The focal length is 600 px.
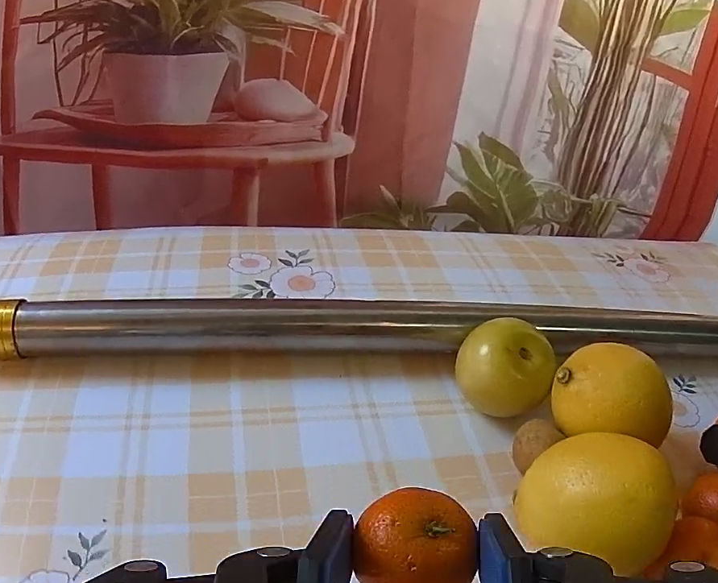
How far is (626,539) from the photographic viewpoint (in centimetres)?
17.7

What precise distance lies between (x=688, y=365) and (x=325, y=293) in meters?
0.22

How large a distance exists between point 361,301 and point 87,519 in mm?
157

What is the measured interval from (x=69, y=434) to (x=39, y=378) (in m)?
0.04

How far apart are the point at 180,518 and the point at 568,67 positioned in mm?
595

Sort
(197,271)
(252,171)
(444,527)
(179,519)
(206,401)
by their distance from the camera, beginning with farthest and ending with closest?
(252,171) > (197,271) > (206,401) > (179,519) > (444,527)

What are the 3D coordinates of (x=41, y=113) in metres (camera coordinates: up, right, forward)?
(0.210, -0.355, 0.588)

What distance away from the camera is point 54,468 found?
8.55 inches

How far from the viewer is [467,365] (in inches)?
10.23

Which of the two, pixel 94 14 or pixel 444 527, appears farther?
pixel 94 14

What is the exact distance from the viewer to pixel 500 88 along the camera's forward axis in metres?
0.62

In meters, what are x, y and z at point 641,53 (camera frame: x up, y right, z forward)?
(0.281, 0.308, 0.590)

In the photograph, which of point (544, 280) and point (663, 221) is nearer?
point (544, 280)

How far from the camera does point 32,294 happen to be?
1.024ft

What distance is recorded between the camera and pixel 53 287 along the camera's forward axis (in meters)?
0.32

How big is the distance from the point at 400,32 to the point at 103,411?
19.19 inches

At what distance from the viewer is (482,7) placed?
56.9 cm

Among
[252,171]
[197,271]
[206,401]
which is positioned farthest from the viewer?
[252,171]

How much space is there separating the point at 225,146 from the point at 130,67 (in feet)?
0.46

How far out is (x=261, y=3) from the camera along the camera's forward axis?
21.77 inches

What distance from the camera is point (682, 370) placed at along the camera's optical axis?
313 mm

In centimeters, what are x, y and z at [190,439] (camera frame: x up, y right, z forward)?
(-6.0, -7.1, 23.9)

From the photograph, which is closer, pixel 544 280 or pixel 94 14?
pixel 544 280
